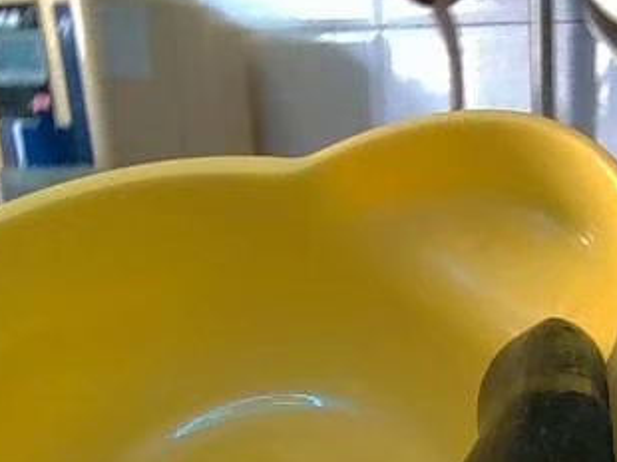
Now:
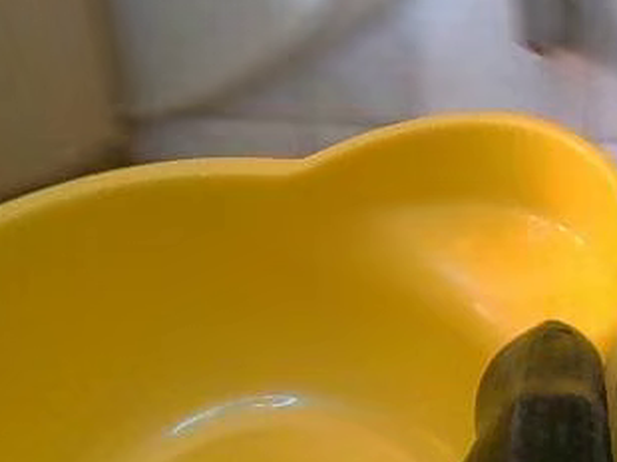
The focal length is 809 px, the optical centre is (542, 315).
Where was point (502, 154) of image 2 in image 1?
moved
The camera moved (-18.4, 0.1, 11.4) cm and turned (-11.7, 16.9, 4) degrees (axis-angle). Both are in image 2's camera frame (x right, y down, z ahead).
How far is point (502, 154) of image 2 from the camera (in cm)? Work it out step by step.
Match in image 1: it moved, so can't triangulate
Depth by eye ≈ 12.6 cm
